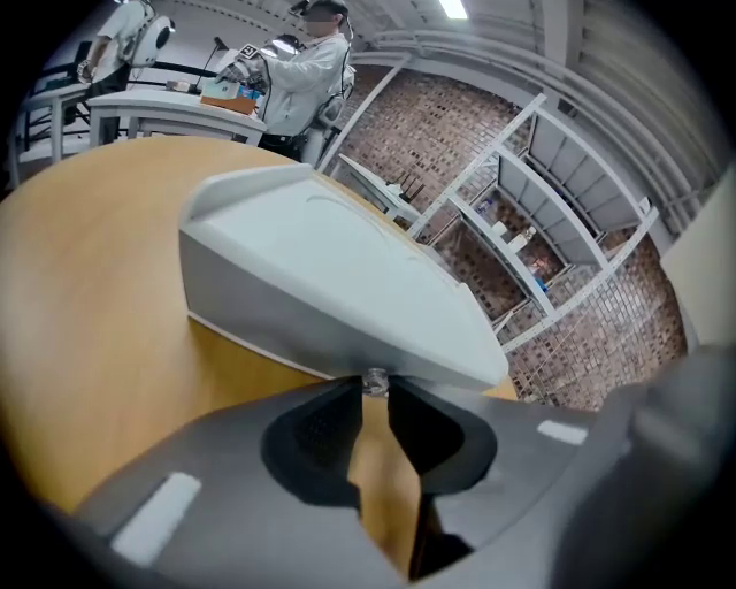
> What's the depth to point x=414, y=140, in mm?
1426 millimeters from the camera.
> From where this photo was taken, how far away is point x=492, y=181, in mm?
It's 1093 millimeters away.
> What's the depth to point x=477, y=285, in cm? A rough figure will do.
It's roughly 136 centimeters from the lens.
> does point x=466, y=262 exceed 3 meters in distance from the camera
no
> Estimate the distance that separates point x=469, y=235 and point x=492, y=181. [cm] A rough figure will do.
That's roughly 50 centimeters.
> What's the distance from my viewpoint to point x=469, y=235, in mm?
About 1343 millimeters.
